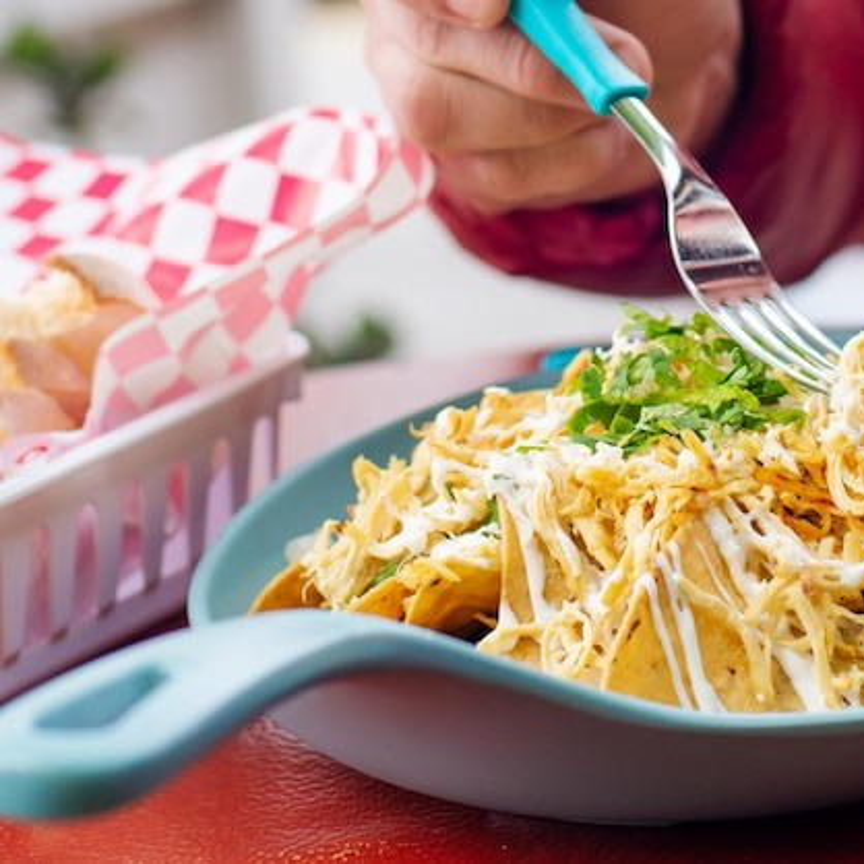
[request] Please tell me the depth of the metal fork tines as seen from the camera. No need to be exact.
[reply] ~60 centimetres.
